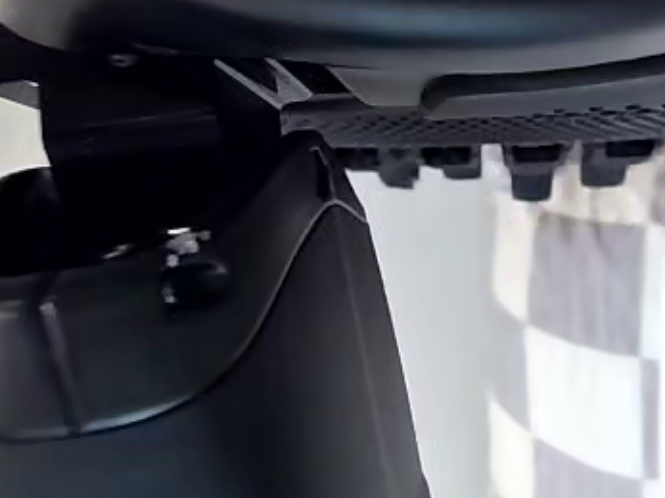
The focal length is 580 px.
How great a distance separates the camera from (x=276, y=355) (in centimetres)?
6.5

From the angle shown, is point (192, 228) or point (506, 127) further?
point (506, 127)

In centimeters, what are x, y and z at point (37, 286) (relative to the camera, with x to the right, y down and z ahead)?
(-2.6, 0.3, 5.7)

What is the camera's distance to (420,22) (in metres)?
0.05

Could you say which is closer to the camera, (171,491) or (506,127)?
(171,491)

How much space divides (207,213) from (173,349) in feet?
0.05

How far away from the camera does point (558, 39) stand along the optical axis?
0.176 ft

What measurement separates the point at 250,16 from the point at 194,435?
0.04 meters

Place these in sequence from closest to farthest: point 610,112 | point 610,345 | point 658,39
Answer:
point 658,39 < point 610,112 < point 610,345

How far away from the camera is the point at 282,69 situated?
7.1 cm

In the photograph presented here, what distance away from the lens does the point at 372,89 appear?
72mm

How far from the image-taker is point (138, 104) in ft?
0.22

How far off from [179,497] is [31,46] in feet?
0.18

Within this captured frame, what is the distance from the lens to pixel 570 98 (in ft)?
0.23

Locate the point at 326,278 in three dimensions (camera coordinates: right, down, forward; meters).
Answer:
(-0.001, 0.004, 0.074)

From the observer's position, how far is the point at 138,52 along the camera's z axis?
0.07 metres

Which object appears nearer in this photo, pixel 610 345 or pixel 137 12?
pixel 137 12

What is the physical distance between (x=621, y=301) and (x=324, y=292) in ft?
1.55

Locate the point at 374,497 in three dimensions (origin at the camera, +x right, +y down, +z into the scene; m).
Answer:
(0.006, 0.032, 0.079)

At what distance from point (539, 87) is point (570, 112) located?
0.01 metres

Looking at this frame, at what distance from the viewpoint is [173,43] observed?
0.06 m

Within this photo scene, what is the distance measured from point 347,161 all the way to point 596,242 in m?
0.44

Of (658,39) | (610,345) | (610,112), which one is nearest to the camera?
(658,39)
